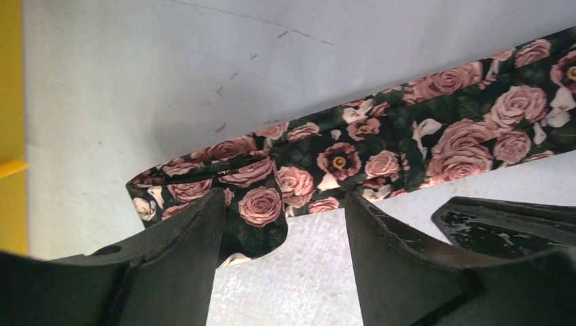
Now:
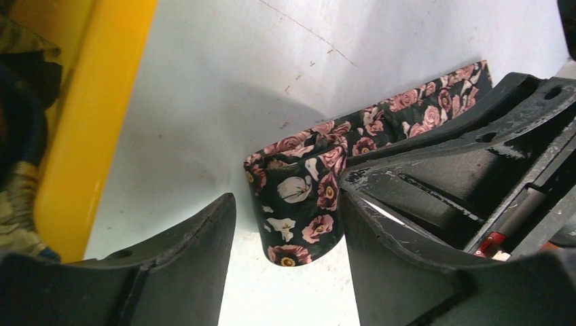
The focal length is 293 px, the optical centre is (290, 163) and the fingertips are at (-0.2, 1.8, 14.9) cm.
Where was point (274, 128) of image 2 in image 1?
[208, 132]
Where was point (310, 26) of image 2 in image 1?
[245, 10]
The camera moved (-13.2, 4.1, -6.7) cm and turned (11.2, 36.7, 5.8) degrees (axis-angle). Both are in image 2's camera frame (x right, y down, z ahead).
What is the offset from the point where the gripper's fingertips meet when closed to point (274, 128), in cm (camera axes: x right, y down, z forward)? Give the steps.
In image 1: (208, 132)
Lens distortion: small
With the camera's turn undone = (208, 132) rotated by (-11.2, -36.7, -5.8) degrees = (-92, 218)
Parallax in x = -92 − 274 = -366 px
Pixels from centre = -92 − 290 = -382 px
Depth = (focal length × move right − pixels from centre × move ahead) ÷ parallax = (293 × (-13.2) − (-382) × (-6.7)) ÷ (-366) = (-3867.6 − 2559.4) ÷ (-366) = -6427 ÷ (-366) = 17.6 cm
Right of the camera = (x − centre x) × depth ÷ focal length = (274 − 290) × 17.6 ÷ 293 = -1.0 cm
Down from the camera = (y − centre y) × depth ÷ focal length = (128 − 163) × 17.6 ÷ 293 = -2.1 cm
Offset = (right, down, depth) − fingertips = (-1.0, -2.1, 17.6) − (-0.2, 1.8, 14.9) = (-0.8, -3.9, 2.7) cm
Between the fingers? no
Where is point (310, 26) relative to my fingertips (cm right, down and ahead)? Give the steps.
In image 1: (245, 10)
Lens distortion: small
With the camera's turn undone = (245, 10) rotated by (-11.2, -36.7, -5.8) degrees = (-9, 52)
Parallax in x = -9 − 310 = -319 px
Pixels from centre = -9 − 290 = -299 px
Depth = (focal length × move right − pixels from centre × move ahead) ÷ parallax = (293 × (-13.2) − (-299) × (-6.7)) ÷ (-319) = (-3867.6 − 2003.3) ÷ (-319) = -5870.9 ÷ (-319) = 18.4 cm
Right of the camera = (x − centre x) × depth ÷ focal length = (310 − 290) × 18.4 ÷ 293 = 1.3 cm
Down from the camera = (y − centre y) × depth ÷ focal length = (26 − 163) × 18.4 ÷ 293 = -8.6 cm
Offset = (right, down, depth) − fingertips = (1.3, -8.6, 18.4) − (-0.2, 1.8, 14.9) = (1.5, -10.4, 3.5) cm
Between the fingers? no
